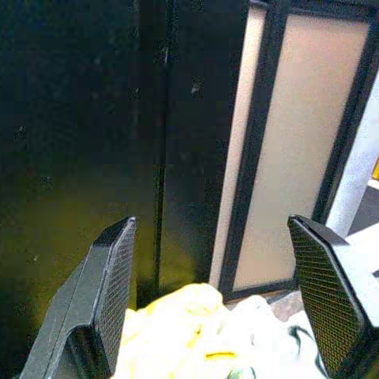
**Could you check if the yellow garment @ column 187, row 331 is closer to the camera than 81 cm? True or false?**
True.

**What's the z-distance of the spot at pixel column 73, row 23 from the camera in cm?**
23.7

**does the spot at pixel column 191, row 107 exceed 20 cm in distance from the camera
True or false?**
True.

